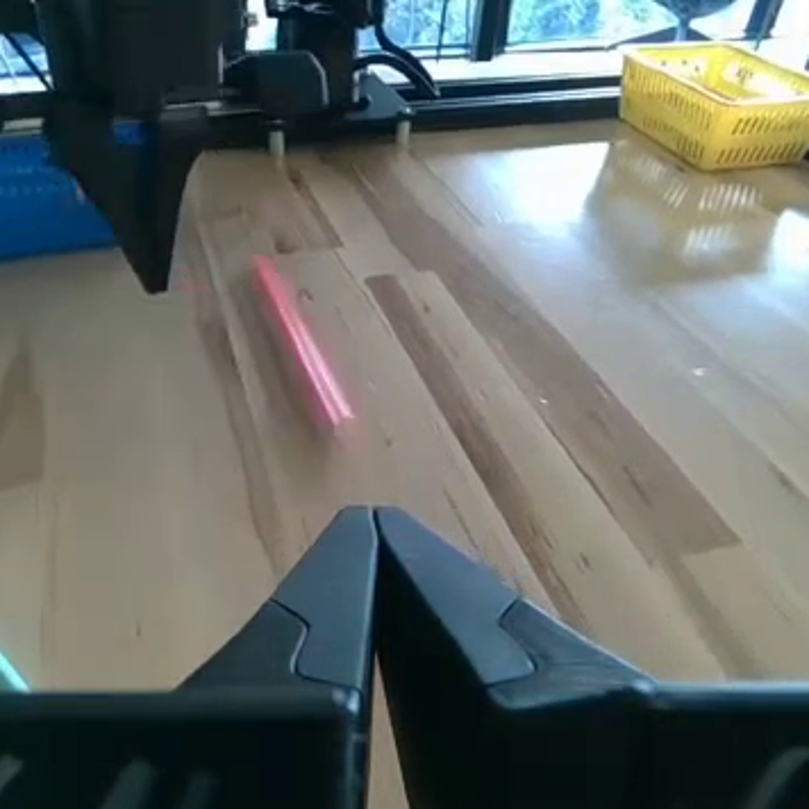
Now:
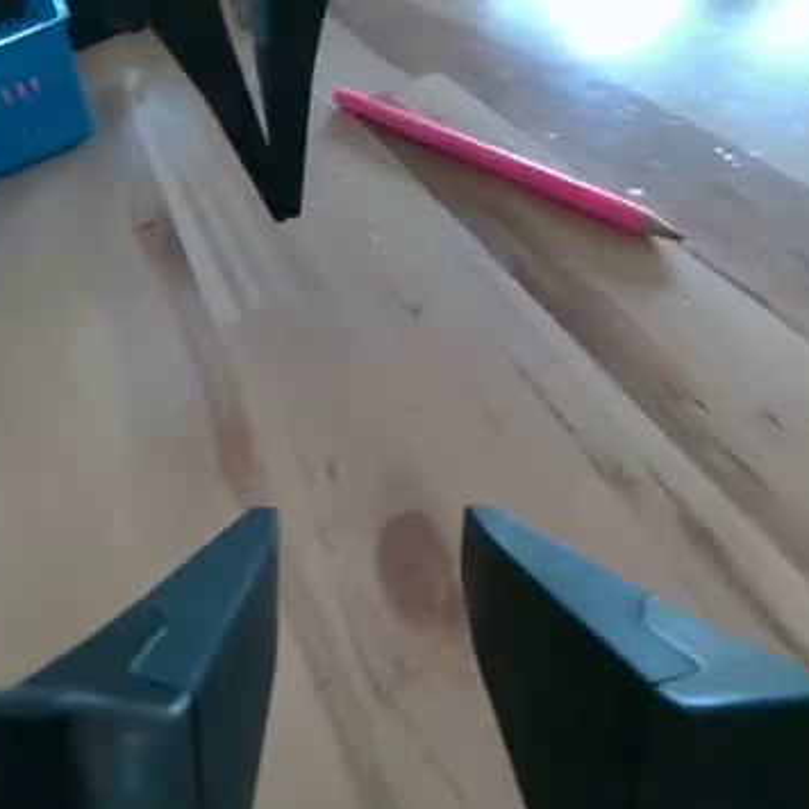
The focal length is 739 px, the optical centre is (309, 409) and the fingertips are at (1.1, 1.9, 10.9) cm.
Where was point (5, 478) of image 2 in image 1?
[93, 485]
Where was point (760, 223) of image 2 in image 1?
[609, 443]
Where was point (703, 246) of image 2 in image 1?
[573, 448]
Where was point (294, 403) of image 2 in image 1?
[303, 485]
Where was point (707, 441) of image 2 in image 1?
[548, 568]
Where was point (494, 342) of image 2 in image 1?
[436, 476]
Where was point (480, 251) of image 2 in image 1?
[438, 414]
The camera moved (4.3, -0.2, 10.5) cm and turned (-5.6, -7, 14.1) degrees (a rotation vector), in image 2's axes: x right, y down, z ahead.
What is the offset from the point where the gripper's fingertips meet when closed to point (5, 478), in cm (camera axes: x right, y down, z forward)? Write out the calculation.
In image 1: (93, 485)
Lens distortion: small
With the camera's turn undone = (93, 485) rotated by (5.6, 7, -14.1) degrees = (204, 450)
Disparity in x = 204 − 5 = 199 px
Pixels from centre = 204 − 309 = -105 px
Depth = (focal length × move right − pixels from centre × move ahead) / disparity = (739 × 4.3 − (-105) × 10.5) / 199 = (3177.7 − (-1102.5)) / 199 = 4280.2 / 199 = 21.5 cm
Right of the camera = (x − centre x) × depth / focal length = (5 − 309) × 21.5 / 739 = -8.8 cm
Down from the camera = (y − centre y) × depth / focal length = (478 − 409) × 21.5 / 739 = 2.0 cm
Offset = (right, down, depth) − fingertips = (-8.8, 2.0, 21.5) − (1.1, 1.9, 10.9) = (-9.9, 0.1, 10.6) cm
If I closed now, would that point be between the fingertips? no
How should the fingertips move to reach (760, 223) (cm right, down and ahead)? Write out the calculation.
In image 1: (609, 443)
Lens distortion: small
With the camera's turn undone = (609, 443) rotated by (5.6, 7, -14.1) degrees = (711, 281)
Disparity in y = 281 − 223 = 58 px
Pixels from centre = 281 − 409 = -128 px
Depth = (focal length × move down − pixels from centre × move ahead) / disparity = (739 × (-0.2) − (-128) × 10.5) / 58 = (-147.8 − (-1344)) / 58 = 1196.2 / 58 = 20.6 cm
Right of the camera = (x − centre x) × depth / focal length = (760 − 309) × 20.6 / 739 = 12.6 cm
Down from the camera = (y − centre y) × depth / focal length = (223 − 409) × 20.6 / 739 = -5.2 cm
Offset = (right, down, depth) − fingertips = (12.6, -5.2, 20.6) − (1.1, 1.9, 10.9) = (11.5, -7.1, 9.7) cm
If I closed now, would that point be between the fingertips? no
